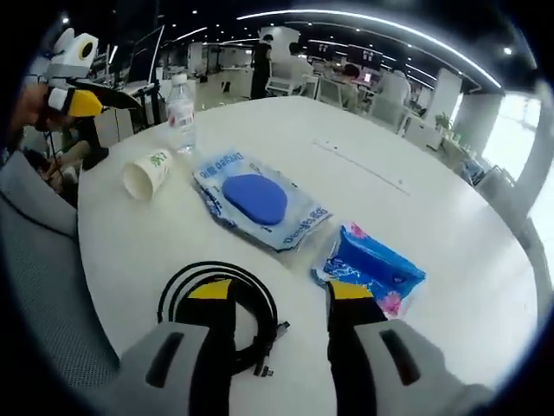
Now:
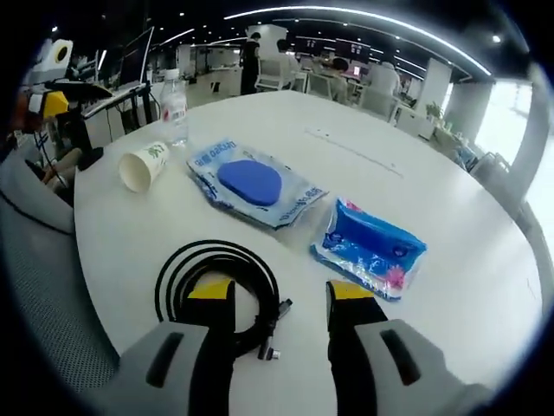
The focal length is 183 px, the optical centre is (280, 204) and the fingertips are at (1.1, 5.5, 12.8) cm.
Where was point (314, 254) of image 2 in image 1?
[315, 278]
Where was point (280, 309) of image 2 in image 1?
[277, 331]
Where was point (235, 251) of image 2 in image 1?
[235, 273]
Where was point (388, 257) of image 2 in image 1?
[386, 284]
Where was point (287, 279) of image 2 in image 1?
[287, 303]
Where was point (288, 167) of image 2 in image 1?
[295, 184]
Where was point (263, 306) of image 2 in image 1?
[261, 328]
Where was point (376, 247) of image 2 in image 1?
[375, 273]
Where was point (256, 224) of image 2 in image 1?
[259, 245]
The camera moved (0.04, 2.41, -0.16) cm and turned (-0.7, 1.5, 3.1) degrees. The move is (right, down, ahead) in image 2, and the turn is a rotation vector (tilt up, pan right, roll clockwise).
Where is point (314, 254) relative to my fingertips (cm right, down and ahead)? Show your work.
In image 1: (315, 278)
Lens distortion: too large to triangulate
Depth ≈ 20.3 cm
Right of the camera ≈ 4.0 cm
Down from the camera ≈ 5.7 cm
Offset = (right, down, depth) − fingertips = (4.0, 5.7, 20.3) − (1.1, 5.5, 12.8) = (2.9, 0.2, 7.5) cm
Between the fingers? no
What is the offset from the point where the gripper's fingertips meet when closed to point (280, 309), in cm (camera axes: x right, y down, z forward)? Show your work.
In image 1: (277, 331)
Lens distortion: too large to triangulate
Depth ≈ 14.9 cm
Right of the camera ≈ 0.0 cm
Down from the camera ≈ 9.7 cm
Offset = (right, down, depth) − fingertips = (0.0, 9.7, 14.9) − (1.1, 5.5, 12.8) = (-1.1, 4.2, 2.1) cm
Between the fingers? no
